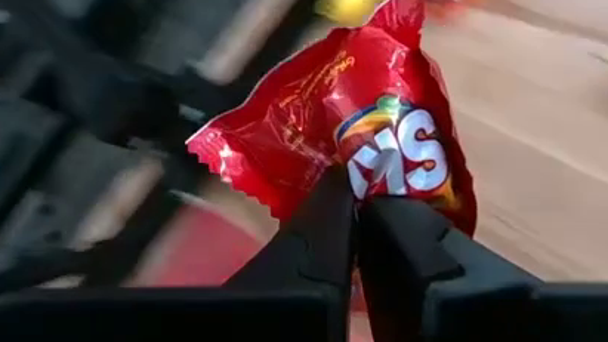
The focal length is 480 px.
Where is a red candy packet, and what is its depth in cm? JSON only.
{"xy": [348, 108], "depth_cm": 10.6}
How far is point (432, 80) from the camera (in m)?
0.106
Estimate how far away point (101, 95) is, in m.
0.483
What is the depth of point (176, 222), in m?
0.554
